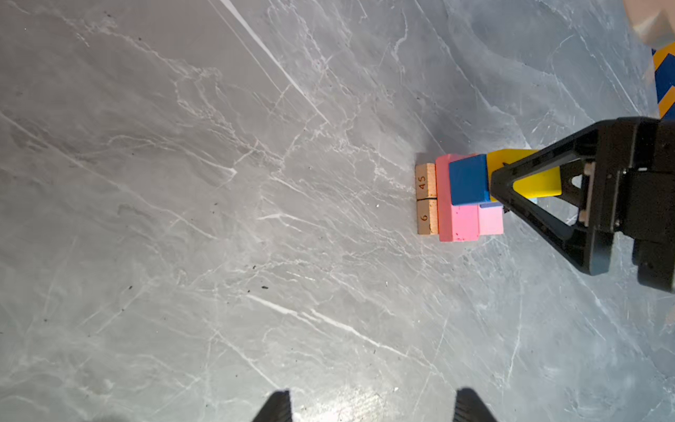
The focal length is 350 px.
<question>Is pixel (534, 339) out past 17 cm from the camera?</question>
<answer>yes</answer>
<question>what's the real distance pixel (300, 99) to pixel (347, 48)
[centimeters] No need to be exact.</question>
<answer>5</answer>
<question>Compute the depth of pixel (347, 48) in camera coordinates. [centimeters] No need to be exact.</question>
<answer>25</answer>
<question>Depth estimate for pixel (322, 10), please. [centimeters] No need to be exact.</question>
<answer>24</answer>
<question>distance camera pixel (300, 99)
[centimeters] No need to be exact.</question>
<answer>23</answer>
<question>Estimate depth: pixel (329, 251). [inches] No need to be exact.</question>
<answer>9</answer>
